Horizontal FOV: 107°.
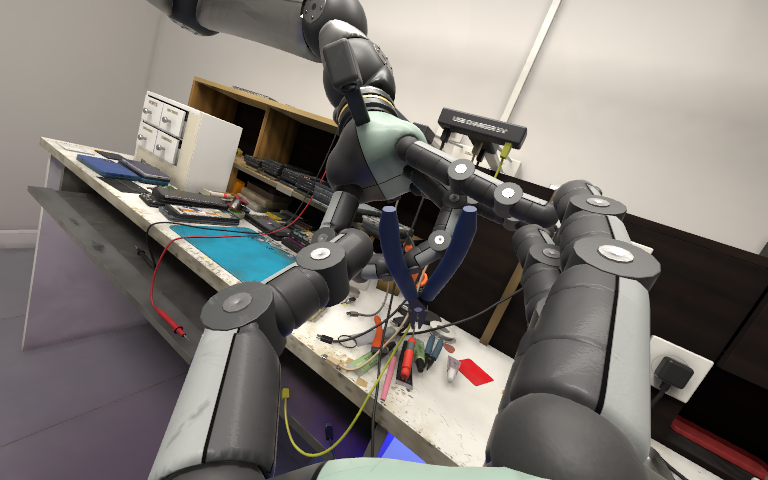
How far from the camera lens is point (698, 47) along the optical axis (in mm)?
629

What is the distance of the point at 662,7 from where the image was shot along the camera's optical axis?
2.147 ft

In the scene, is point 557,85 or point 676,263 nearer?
point 676,263

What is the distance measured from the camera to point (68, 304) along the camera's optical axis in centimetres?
105.1

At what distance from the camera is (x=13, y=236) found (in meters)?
1.450

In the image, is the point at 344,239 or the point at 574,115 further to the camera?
the point at 574,115

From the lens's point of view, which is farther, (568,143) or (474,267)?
(568,143)

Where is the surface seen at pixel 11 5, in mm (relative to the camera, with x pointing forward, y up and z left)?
(1188, 982, 1560)

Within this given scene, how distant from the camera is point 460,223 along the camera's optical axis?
165 millimetres

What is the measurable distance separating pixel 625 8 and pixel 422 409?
3.259ft

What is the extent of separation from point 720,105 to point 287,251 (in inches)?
40.12

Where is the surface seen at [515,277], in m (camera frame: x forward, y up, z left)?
(0.591, -0.078, -0.274)

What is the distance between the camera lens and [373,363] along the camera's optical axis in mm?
404

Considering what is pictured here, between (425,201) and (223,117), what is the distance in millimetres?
993

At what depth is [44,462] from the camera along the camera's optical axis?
75.4 centimetres

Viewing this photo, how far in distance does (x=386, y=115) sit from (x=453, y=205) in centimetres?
10.0

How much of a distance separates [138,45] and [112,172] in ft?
4.523

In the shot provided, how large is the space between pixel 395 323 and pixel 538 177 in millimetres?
563

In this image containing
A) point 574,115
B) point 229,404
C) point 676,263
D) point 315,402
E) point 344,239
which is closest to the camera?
point 229,404

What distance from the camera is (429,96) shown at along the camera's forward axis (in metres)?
0.902

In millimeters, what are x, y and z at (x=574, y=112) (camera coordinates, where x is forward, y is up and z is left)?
(732, 329, -491)

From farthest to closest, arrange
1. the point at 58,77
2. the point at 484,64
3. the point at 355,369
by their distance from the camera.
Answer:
the point at 58,77, the point at 484,64, the point at 355,369

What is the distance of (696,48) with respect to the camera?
2.067 feet
